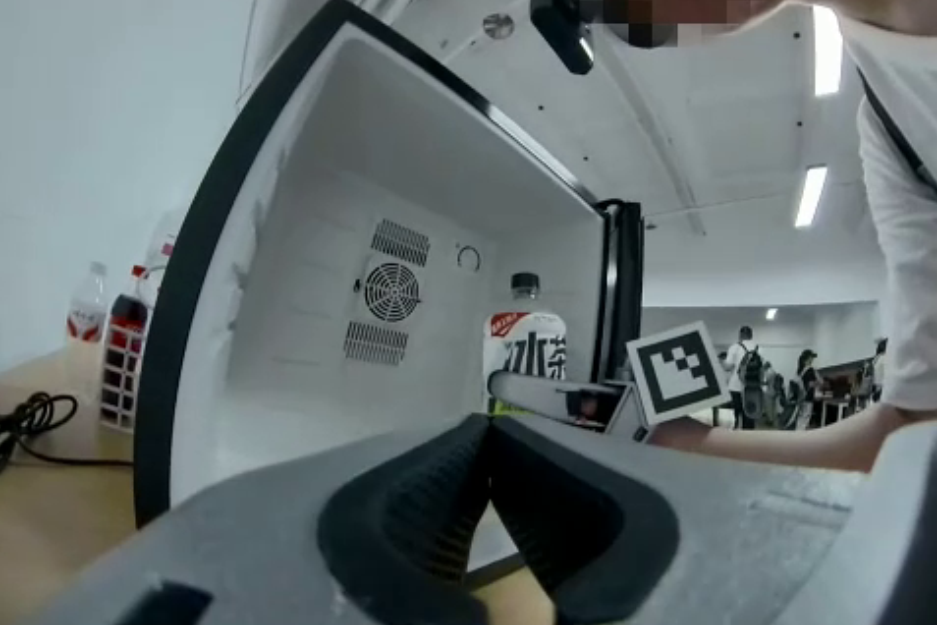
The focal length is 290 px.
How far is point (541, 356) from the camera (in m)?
0.252
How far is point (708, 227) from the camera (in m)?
4.336
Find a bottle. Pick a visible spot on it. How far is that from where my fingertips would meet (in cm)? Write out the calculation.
Where the fingertips would meet: at (507, 409), depth ≈ 11.0 cm
Bottle: at (523, 340), depth ≈ 25.7 cm
Ahead = object depth - fingertip depth = 25.7 - 11.0 = 14.7 cm
Right of the fingertips ≈ 2.4 cm
Down from the fingertips ≈ 0.6 cm
Straight-line distance = √(ahead² + right² + down²) = √(14.7² + 2.4² + 0.6²) = 14.9 cm
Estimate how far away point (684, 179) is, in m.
3.314
